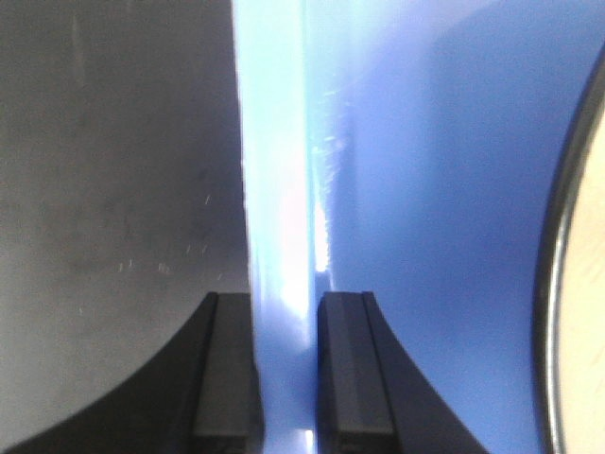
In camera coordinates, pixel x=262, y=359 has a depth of 8.8cm.
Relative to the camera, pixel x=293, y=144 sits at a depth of 9.0cm.
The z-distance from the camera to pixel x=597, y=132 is 10.6cm.
